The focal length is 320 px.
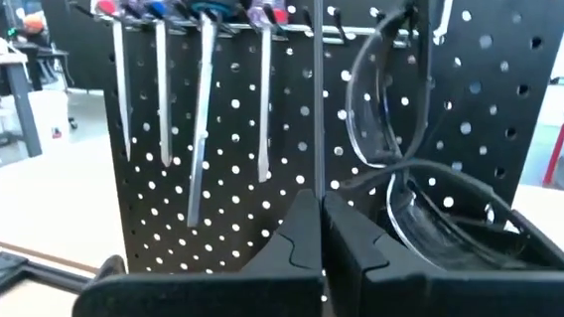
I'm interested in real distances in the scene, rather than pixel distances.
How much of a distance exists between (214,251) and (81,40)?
4085 millimetres

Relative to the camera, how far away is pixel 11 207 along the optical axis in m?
0.77

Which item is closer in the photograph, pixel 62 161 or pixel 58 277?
pixel 58 277

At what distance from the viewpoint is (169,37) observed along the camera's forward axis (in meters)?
0.22

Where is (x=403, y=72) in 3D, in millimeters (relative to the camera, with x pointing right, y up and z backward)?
(76, 54, -196)

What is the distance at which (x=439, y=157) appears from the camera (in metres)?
0.20

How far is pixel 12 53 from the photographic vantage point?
2295mm

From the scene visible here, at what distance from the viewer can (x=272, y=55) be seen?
0.703 ft

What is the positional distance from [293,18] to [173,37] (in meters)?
0.09

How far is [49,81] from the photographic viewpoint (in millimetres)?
3328

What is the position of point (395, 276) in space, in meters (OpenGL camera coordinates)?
(0.020, -0.021, -0.056)

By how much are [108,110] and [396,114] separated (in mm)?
225

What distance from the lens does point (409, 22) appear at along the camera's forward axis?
5.98 inches

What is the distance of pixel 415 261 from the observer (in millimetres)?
61

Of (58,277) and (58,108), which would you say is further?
(58,108)

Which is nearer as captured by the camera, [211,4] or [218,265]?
[211,4]

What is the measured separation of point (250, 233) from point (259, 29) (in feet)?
0.52
